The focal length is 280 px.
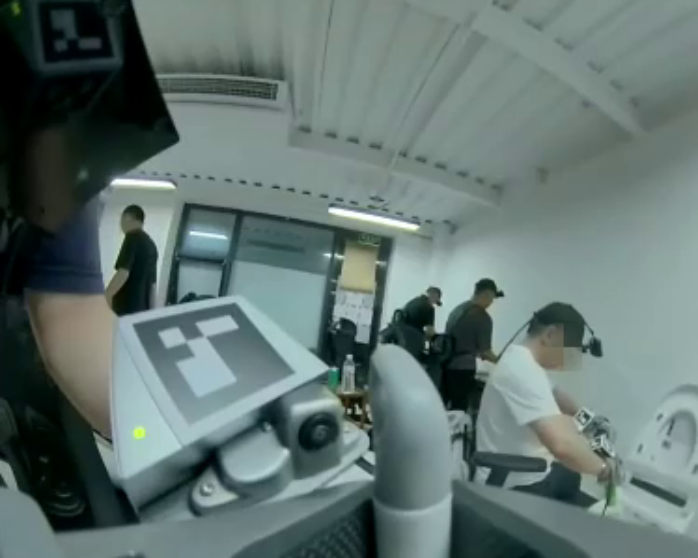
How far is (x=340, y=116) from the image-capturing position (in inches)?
102.77

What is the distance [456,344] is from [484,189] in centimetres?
199.4

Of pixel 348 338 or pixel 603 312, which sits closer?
pixel 603 312

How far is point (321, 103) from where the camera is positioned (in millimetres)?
2481

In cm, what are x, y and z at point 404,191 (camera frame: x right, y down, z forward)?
(70.7, -120.0, 377.8)

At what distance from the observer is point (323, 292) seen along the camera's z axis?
463.8 centimetres

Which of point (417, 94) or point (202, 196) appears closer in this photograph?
point (417, 94)

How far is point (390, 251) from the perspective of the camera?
4647 mm

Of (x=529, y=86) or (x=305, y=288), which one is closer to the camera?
(x=529, y=86)

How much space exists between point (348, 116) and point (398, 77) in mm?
687

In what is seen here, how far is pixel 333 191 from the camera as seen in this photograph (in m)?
4.22

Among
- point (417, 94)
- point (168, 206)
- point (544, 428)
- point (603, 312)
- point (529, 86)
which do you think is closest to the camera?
point (544, 428)

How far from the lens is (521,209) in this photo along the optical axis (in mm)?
2647

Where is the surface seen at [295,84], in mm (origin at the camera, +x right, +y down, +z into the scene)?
(-501, -1643, 2289)

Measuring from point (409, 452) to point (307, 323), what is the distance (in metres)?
4.60

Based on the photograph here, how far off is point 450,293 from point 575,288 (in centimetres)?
217.3

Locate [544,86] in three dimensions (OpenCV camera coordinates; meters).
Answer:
(1.294, -1.482, 1.602)

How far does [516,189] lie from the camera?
2823mm

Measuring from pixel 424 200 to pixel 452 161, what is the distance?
3.381 feet

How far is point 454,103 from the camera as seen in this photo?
2.10 meters

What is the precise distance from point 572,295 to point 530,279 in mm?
543

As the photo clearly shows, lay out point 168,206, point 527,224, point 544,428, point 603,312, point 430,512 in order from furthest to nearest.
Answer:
point 168,206 > point 527,224 > point 603,312 > point 544,428 > point 430,512

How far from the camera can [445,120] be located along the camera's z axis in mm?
2323
